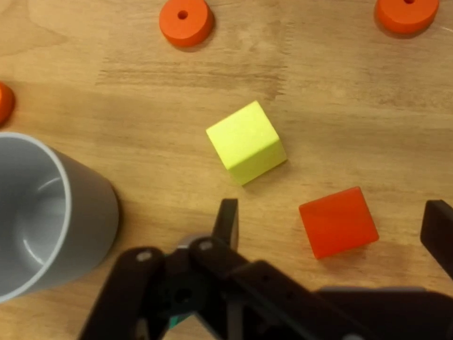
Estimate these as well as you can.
To be horizontally centred in the photo, the orange block at (336, 215) would need to move left.
Left/right direction to push the yellow cube at (243, 136) to the orange block at (336, 215): right.
In image terms, the vertical direction the orange block at (336, 215) must move to reach the yellow cube at (243, 136) is up.
